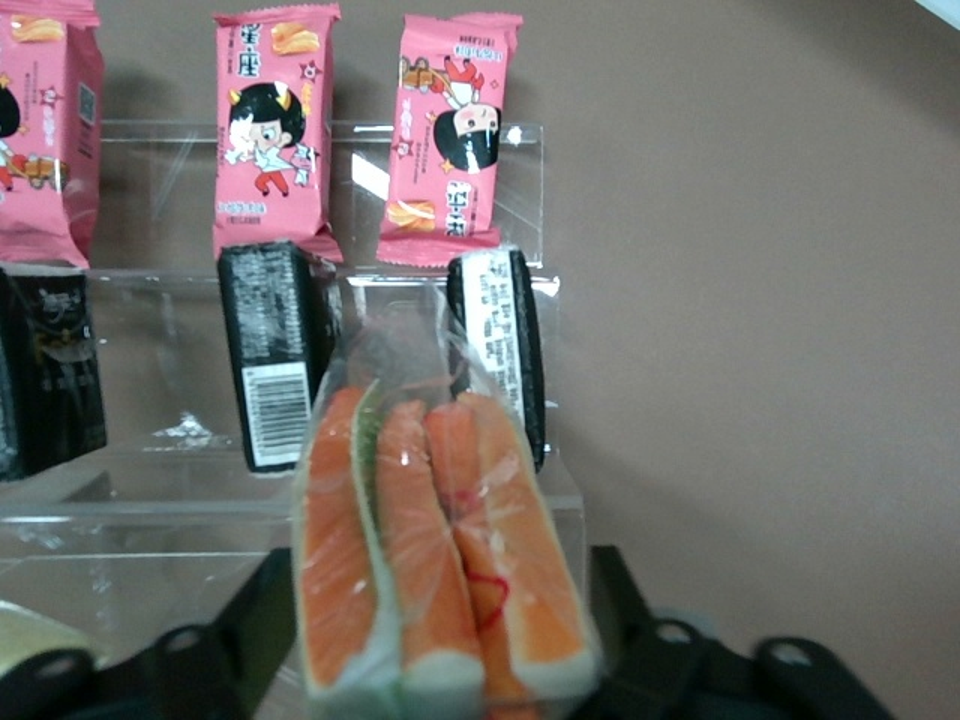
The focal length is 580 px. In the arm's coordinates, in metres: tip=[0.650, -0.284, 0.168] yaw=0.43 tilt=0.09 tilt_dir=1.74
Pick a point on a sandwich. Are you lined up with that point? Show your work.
Sandwich: at (426, 557)
Spot straight below the gripper: (464, 442)
Gap right in the image ~ -0.002 m
Gap up in the image ~ 0.021 m, ignoring height (the point only appears below the landing spot because of the viewpoint)
Image right, in the arm's axes = (cos(yaw), sin(yaw)) = (cos(0.43), sin(0.43)) = (0.909, 0.417)
Image up, in the arm's axes = (-sin(yaw), cos(yaw)) = (-0.417, 0.909)
Move = gap right * image right + gap up * image up = -0.002 * (0.909, 0.417) + 0.021 * (-0.417, 0.909) = (-0.011, 0.018) m
Goal = tip + move = (0.650, -0.284) + (-0.011, 0.018) = (0.639, -0.266) m
Distance to move = sqrt((-0.011)**2 + 0.018**2) = 0.021 m
Lined up (within 0.02 m)? 0.021 >= 0.02, so no
